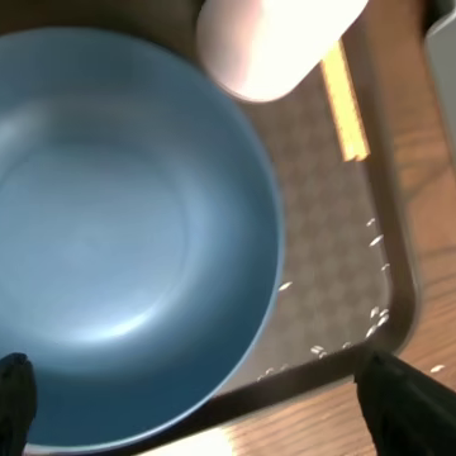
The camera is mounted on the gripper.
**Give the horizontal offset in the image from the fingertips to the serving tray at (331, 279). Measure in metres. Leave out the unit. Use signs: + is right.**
0.091

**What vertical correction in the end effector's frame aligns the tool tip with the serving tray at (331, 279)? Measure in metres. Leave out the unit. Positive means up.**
-0.077

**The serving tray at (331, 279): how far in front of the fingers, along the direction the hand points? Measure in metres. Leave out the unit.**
0.159

